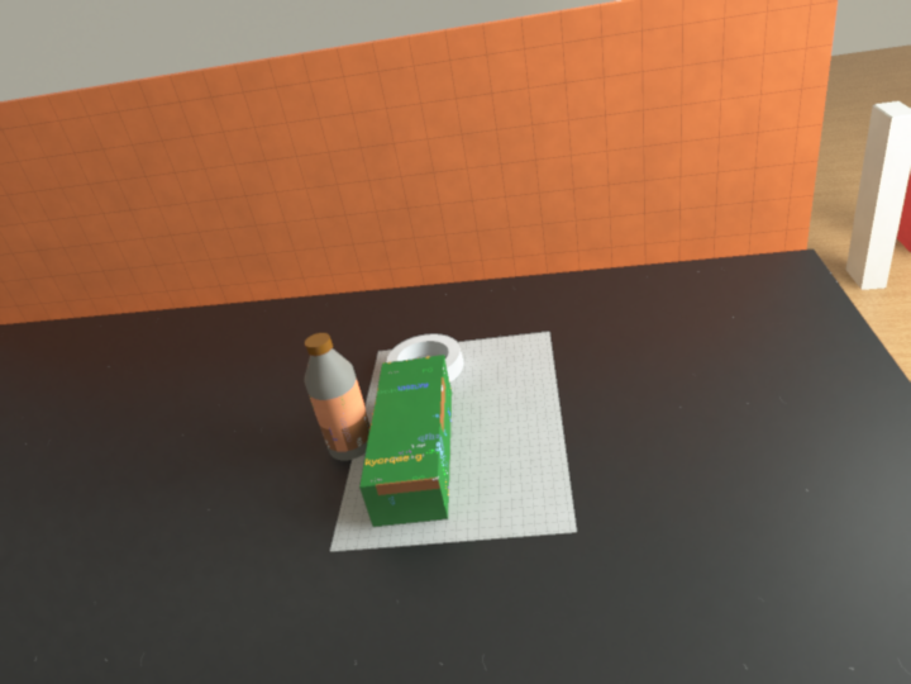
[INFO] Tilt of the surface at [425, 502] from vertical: 0 degrees
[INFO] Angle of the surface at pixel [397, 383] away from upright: 90 degrees
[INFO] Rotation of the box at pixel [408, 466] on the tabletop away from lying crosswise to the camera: 89 degrees
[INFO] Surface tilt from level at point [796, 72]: 90 degrees
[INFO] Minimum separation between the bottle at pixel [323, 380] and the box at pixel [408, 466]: 0.016 metres
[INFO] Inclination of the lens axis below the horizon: 32 degrees
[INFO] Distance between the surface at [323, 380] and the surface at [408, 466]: 0.152 metres
